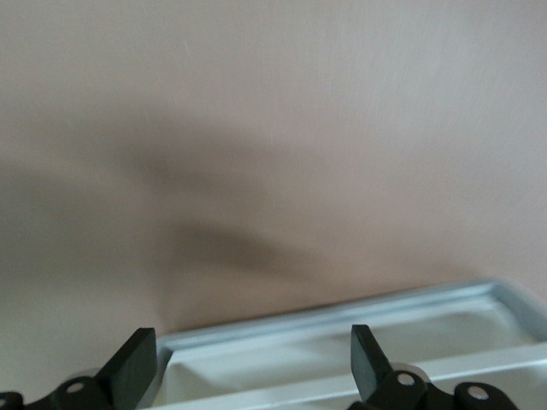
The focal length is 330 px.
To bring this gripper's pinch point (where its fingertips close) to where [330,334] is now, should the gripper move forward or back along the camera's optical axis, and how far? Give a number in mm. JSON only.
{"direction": "forward", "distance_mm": 75}

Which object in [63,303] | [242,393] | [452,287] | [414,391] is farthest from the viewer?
[63,303]

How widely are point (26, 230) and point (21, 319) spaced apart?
87mm

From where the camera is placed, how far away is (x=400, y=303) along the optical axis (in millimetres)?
240

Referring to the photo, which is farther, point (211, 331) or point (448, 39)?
point (211, 331)

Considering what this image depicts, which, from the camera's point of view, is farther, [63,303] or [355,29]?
[63,303]

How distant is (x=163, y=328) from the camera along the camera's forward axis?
27.8cm

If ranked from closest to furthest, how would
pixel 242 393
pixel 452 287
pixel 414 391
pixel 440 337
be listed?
pixel 414 391, pixel 242 393, pixel 440 337, pixel 452 287

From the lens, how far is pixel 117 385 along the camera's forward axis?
0.376 feet

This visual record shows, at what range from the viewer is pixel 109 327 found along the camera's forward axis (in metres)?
0.282

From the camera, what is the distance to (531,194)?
0.230 meters

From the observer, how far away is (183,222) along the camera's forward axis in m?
0.247

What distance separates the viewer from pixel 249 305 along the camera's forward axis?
0.268m

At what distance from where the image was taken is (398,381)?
0.102 m

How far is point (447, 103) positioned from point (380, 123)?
44 millimetres

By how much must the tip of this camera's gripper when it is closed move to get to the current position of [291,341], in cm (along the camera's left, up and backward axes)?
(-2.1, -3.5, -7.7)

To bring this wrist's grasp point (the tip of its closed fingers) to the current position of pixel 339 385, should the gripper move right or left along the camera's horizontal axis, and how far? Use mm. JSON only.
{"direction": "right", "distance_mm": 45}

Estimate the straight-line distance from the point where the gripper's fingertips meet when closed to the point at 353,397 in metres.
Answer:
0.065

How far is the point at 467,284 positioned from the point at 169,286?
23.0cm

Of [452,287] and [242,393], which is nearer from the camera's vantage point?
[242,393]

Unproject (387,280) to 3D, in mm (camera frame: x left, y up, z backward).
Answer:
(-86, -56, -255)

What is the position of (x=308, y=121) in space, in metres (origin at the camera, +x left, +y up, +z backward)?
(-0.022, 0.058, -0.221)

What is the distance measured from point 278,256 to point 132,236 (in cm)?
11.2

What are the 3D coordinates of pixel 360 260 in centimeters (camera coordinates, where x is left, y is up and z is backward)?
(-6.4, -4.0, -25.1)

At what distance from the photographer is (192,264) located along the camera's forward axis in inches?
10.16

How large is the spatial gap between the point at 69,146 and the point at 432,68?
9.86 inches

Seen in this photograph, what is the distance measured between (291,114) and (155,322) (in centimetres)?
20.2
